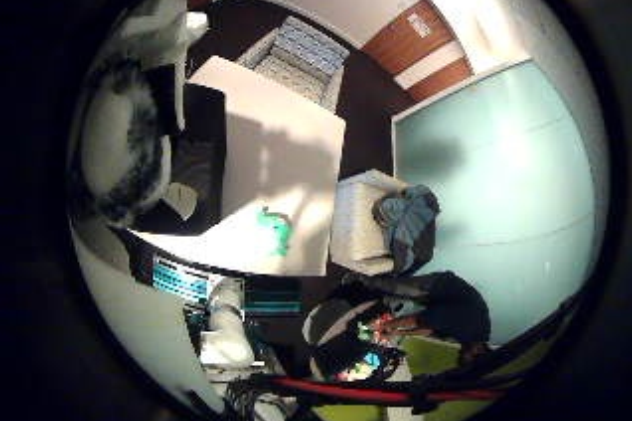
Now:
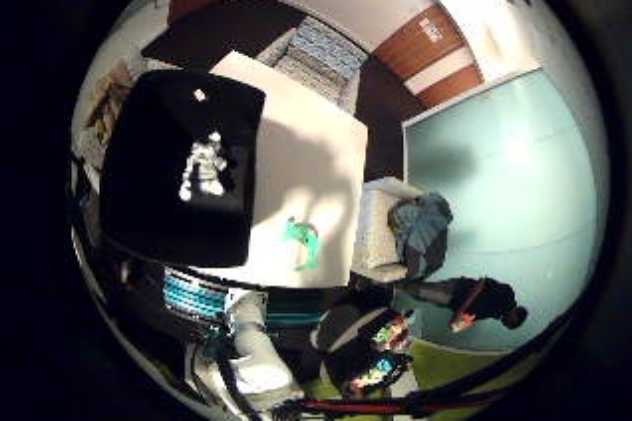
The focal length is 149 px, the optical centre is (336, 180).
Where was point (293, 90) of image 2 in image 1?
[270, 89]
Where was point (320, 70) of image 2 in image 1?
[304, 68]
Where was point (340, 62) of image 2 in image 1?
[323, 60]
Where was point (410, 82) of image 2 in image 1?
[400, 77]
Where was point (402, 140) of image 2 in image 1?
[391, 134]
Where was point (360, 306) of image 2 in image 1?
[349, 300]
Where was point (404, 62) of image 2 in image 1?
[393, 58]
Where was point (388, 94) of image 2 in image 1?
[376, 90]
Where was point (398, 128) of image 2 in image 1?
[387, 122]
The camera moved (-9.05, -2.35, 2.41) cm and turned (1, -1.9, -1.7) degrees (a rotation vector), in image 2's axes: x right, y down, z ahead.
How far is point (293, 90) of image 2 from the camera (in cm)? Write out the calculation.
Match in image 1: (270, 89)
Lens distortion: too large to triangulate
Depth by eye ≈ 58.4 cm
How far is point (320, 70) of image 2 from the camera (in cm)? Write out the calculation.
Match in image 1: (304, 68)
Lens distortion: too large to triangulate
Depth by eye ≈ 115.2 cm
